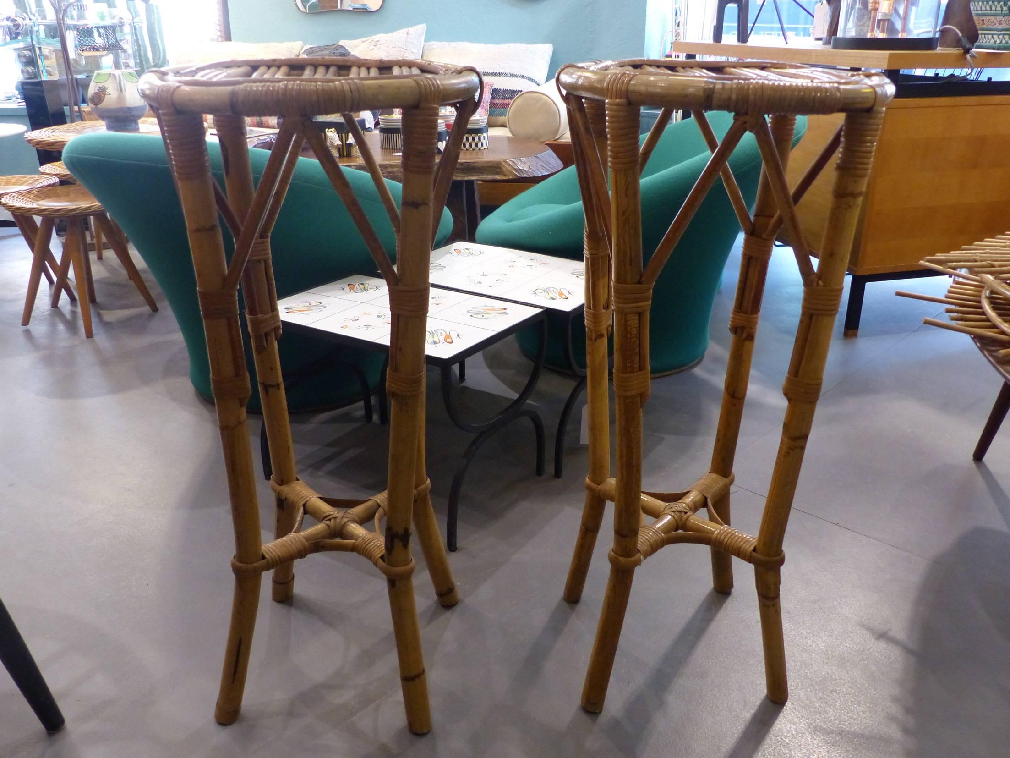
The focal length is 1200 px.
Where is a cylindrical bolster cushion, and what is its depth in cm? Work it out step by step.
Location: (538, 114)
Edges: (505, 120), (565, 109)
Apparent size = sqrt((565 - 505)^2 + (120 - 109)^2) = 61 px
True size: about 18.2 cm
Depth = focal length * true size / apparent size = 1200 * 18.2 / 61 = 358.0 cm
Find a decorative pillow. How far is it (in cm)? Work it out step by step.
Location: (498, 69)
Edges: (424, 52), (545, 79)
Apparent size = sqrt((545 - 424)^2 + (79 - 52)^2) = 124 px
True size: about 41.6 cm
Depth = focal length * true size / apparent size = 1200 * 41.6 / 124 = 402.6 cm
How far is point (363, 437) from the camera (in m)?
2.449
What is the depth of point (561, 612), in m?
2.024
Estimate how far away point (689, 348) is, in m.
2.700
